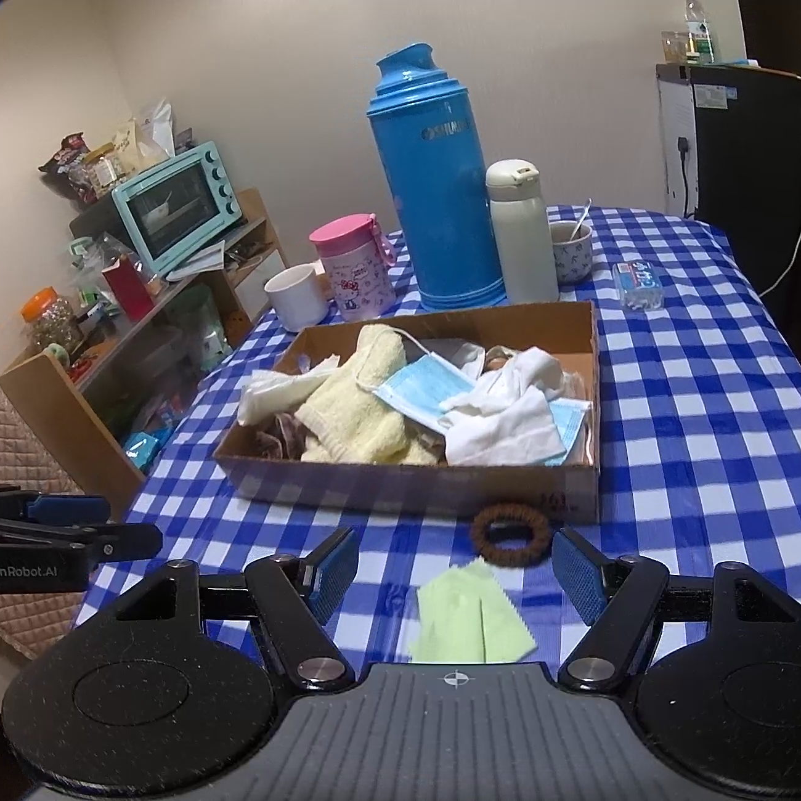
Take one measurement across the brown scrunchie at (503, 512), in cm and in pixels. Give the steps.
Physical size ≈ 4.6 cm
Edge pixels: (510, 503), (510, 567)
Size in pixels = 567 − 503 = 64 px
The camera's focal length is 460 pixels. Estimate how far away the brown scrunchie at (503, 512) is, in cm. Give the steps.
Depth = focal length × physical size ÷ size in pixels = 460 × 4.6 ÷ 64 = 33.1 cm
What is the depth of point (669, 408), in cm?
39.4
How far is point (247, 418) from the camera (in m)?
0.407
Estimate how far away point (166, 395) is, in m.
1.106
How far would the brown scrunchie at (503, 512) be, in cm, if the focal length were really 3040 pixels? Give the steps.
Depth = focal length × physical size ÷ size in pixels = 3040 × 4.6 ÷ 64 = 218.5 cm
